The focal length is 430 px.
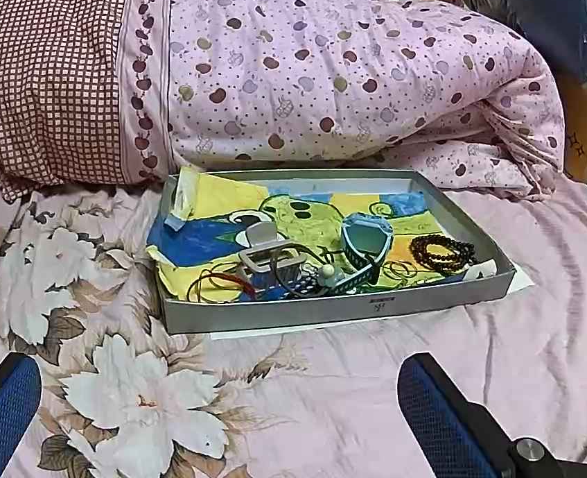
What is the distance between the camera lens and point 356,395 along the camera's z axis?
11.42 inches

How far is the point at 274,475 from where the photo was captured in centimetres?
22.6

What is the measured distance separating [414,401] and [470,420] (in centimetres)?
2.4

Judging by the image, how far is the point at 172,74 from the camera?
1.550 ft

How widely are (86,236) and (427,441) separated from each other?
43.9 cm

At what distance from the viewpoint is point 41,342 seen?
0.935ft

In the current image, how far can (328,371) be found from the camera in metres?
0.310

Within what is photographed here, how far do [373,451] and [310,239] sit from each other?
264 millimetres

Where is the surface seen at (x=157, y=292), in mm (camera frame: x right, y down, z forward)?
(-118, 47, 359)

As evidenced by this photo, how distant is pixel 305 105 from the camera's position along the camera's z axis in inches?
19.79

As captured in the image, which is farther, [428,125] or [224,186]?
[428,125]

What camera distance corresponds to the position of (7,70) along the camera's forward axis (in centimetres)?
41.7

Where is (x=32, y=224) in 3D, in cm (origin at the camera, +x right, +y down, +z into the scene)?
(-29.7, -1.7, 42.3)

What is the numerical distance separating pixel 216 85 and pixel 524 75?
18.29 inches

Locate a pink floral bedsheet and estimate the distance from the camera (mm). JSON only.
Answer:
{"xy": [283, 427], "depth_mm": 260}

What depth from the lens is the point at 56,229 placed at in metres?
0.438

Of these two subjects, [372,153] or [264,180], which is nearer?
[264,180]

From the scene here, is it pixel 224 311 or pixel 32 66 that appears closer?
pixel 224 311
